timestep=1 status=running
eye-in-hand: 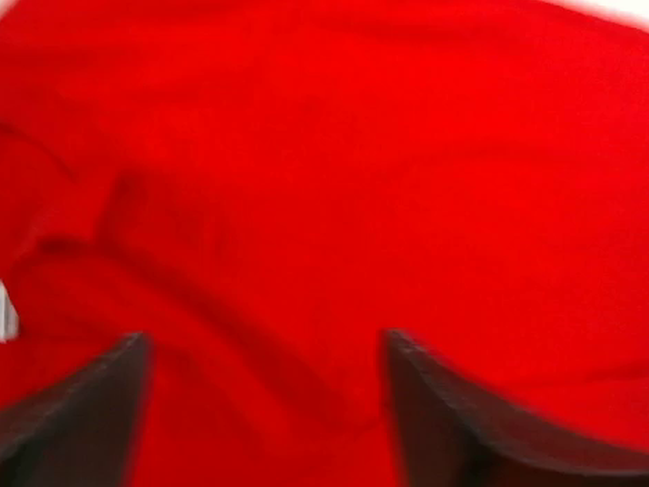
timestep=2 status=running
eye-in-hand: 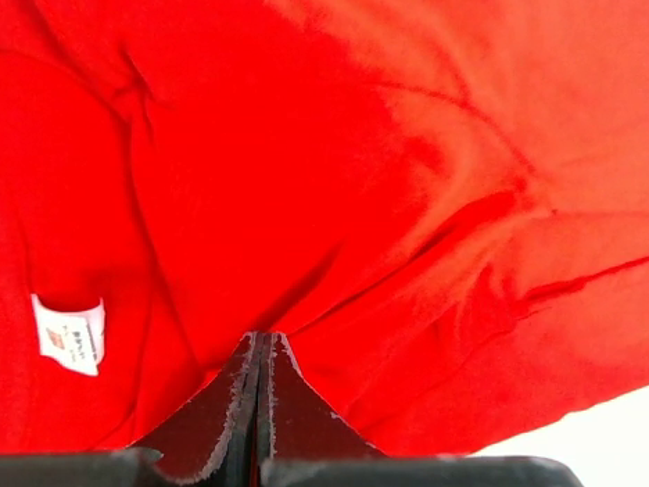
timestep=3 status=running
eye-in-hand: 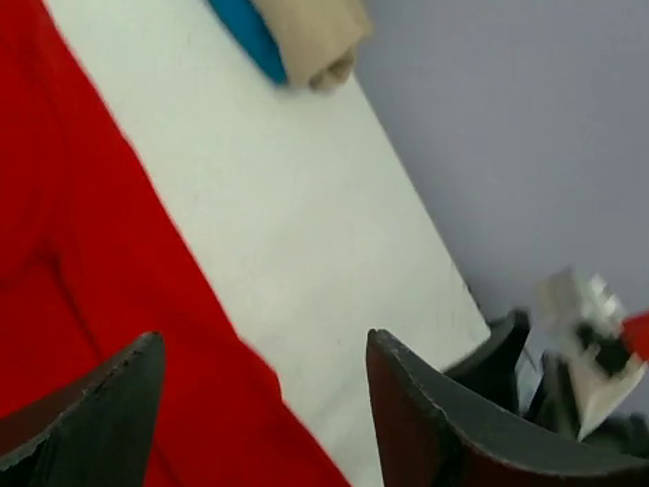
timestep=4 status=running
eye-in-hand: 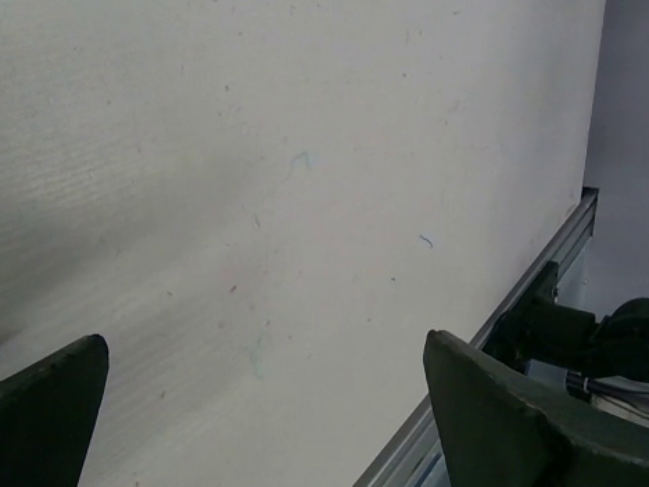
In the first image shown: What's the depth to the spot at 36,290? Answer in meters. 0.251 meters
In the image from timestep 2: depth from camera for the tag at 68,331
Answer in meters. 0.165 meters
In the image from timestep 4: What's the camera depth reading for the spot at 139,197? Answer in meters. 0.178 meters
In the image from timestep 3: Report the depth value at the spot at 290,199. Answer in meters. 0.579 meters
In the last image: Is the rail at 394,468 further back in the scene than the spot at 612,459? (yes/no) yes
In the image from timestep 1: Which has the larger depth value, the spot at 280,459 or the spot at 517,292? the spot at 517,292
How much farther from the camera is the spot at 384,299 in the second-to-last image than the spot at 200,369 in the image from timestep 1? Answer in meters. 0.372 meters
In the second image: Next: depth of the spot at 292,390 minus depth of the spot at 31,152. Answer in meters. -0.054 meters
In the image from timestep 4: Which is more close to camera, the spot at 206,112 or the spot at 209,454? the spot at 206,112
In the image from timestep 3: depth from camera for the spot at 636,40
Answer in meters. 0.653 meters
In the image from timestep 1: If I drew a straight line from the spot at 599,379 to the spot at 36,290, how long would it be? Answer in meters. 0.351 meters
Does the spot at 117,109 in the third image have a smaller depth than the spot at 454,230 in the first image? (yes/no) no
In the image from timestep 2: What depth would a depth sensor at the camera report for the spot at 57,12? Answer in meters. 0.140 meters
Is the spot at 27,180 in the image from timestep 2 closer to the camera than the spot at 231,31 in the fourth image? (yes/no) yes
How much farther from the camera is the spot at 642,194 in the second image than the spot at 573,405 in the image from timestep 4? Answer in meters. 0.202 meters
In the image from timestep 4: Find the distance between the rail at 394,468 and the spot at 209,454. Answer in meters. 0.205 meters
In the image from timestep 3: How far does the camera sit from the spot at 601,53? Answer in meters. 0.676 meters
